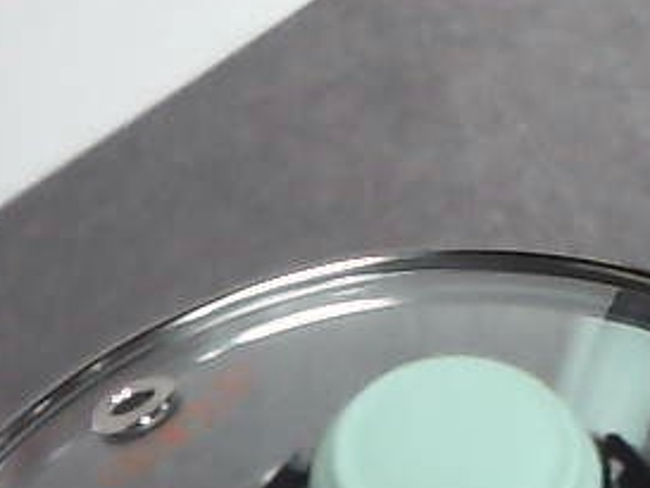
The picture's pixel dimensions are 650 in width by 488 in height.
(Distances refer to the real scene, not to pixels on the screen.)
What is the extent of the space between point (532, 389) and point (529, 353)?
0.07 metres

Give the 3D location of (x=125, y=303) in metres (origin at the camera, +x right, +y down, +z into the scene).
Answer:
(-0.094, 0.028, 0.530)

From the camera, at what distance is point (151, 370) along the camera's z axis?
7.50 inches

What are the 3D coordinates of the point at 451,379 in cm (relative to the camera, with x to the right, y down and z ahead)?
(1.4, 1.5, 11.9)

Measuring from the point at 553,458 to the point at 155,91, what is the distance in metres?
0.59

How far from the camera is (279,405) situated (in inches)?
7.27

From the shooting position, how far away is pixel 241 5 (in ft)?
2.33

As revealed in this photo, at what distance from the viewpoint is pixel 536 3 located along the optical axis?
28.41 inches

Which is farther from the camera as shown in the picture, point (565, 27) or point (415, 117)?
point (565, 27)

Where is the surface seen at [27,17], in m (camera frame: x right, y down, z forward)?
(-0.153, -0.118, 0.587)

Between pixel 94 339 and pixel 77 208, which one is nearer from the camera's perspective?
pixel 94 339

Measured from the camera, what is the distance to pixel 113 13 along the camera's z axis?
630 mm

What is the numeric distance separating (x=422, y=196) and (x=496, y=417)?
45.6 cm

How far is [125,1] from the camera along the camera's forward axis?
633 millimetres

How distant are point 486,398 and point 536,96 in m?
0.54

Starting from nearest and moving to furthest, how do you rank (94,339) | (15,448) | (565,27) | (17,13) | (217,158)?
(15,448), (94,339), (17,13), (217,158), (565,27)

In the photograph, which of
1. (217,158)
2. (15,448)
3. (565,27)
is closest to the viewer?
(15,448)

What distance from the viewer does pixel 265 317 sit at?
7.76 inches

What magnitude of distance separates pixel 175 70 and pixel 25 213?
13.8 centimetres

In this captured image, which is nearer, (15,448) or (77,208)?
(15,448)

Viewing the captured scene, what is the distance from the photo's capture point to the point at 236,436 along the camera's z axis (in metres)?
0.18

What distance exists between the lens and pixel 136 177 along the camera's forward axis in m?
0.61
